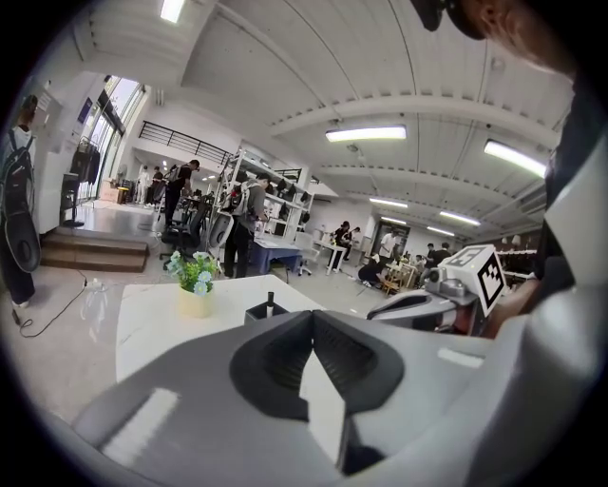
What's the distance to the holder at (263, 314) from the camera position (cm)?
Its depth is about 34.0 cm.

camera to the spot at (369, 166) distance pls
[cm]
That's 314.2 cm.

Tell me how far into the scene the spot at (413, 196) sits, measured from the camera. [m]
Close to 3.729 m.

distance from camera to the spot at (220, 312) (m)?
0.395 m, roughly.

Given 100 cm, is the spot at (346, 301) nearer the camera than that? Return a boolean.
False

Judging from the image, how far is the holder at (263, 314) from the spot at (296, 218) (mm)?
I get 3671 mm.

